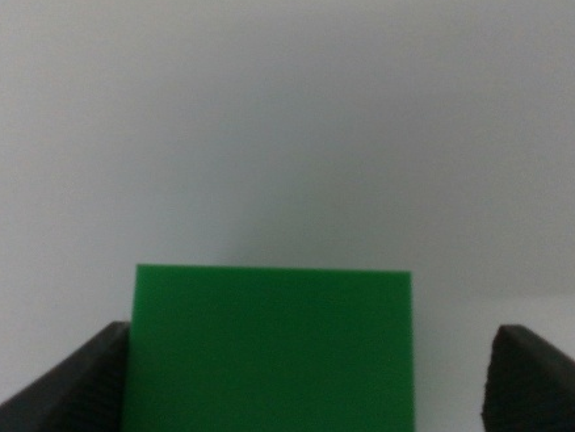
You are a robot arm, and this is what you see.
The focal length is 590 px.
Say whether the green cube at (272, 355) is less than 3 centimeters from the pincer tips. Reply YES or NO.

YES

